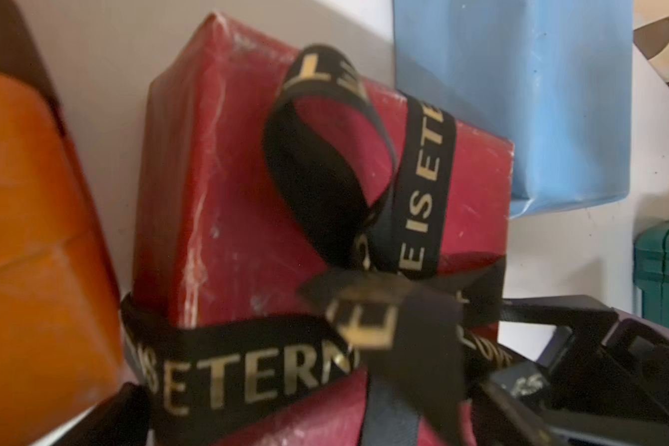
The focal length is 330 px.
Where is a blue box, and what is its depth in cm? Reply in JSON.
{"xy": [513, 8], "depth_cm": 15.5}
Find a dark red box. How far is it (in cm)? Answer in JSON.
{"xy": [227, 257], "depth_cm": 7.3}
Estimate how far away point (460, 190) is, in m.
0.118
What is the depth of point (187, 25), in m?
0.142
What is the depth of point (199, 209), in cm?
7.0
